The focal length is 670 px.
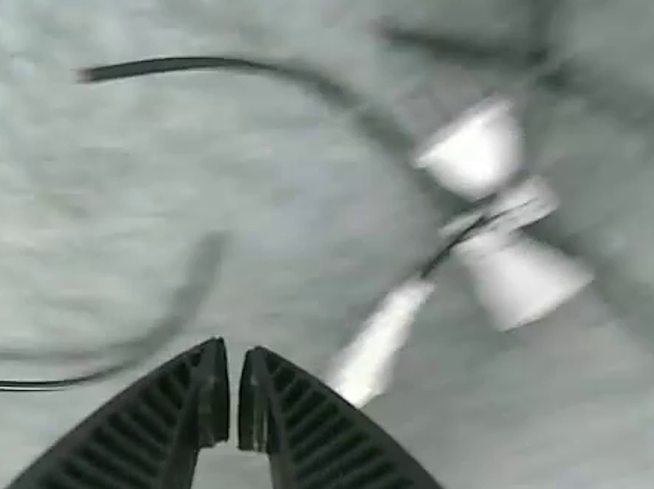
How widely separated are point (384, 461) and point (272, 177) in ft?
0.419

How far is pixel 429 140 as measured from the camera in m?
0.210

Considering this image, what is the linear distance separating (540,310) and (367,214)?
6.2 centimetres

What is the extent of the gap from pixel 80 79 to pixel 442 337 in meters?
0.143

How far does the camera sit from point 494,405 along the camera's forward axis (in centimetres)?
24.2

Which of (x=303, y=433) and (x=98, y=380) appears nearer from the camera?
(x=303, y=433)

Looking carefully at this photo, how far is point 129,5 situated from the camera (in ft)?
0.630

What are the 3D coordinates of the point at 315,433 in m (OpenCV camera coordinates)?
(-0.002, 0.030, 0.105)

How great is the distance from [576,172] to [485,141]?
0.033m

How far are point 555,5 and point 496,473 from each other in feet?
0.533

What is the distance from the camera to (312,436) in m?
0.104

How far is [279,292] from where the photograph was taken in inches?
8.75

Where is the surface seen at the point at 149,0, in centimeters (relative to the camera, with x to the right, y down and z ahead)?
(-5.1, -7.0, 19.2)

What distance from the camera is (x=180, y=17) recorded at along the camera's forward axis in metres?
0.194

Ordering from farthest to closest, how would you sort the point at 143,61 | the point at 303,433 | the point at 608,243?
1. the point at 608,243
2. the point at 143,61
3. the point at 303,433

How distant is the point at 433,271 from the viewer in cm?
22.4

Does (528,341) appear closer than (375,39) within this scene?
No

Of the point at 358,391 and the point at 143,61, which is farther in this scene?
the point at 358,391

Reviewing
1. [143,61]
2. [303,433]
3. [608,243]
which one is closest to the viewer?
[303,433]

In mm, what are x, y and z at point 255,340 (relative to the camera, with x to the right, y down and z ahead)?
(-24, 33, 227)

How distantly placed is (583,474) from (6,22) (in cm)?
24.9

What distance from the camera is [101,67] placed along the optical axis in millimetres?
196

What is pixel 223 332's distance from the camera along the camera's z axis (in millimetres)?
225
